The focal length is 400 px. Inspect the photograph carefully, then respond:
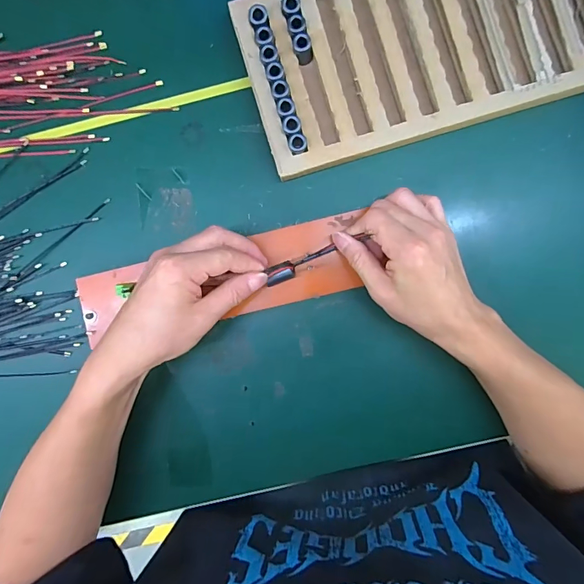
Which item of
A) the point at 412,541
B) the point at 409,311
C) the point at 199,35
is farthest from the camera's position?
the point at 199,35

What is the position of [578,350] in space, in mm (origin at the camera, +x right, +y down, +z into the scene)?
(268, 52, 385)

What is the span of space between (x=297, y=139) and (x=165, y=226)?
159mm

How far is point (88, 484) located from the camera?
0.343 meters

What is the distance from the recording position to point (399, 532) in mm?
302

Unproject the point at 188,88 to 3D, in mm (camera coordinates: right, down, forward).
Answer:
(-107, -210, 390)

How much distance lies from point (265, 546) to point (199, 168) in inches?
12.94

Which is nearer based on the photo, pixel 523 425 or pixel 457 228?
pixel 523 425

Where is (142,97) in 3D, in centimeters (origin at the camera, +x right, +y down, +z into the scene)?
(-15.2, -19.8, 38.7)

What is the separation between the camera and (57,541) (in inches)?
13.25

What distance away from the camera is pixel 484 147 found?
0.374 m

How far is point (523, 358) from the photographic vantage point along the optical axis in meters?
0.335

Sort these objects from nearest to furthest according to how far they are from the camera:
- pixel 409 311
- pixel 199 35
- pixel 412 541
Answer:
pixel 412 541
pixel 409 311
pixel 199 35

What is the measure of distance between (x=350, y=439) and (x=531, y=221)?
27.9cm

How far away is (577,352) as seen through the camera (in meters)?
0.385

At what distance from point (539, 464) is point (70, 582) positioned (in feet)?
1.255

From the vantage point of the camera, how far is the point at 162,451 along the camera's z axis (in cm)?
41.0

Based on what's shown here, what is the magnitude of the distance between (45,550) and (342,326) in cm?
30.1

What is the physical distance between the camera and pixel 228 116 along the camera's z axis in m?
0.386

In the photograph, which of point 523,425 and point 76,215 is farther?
point 76,215

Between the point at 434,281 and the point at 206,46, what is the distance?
1.038 ft

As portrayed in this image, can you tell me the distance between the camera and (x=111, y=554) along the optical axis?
373 millimetres

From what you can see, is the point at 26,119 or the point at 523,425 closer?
the point at 523,425
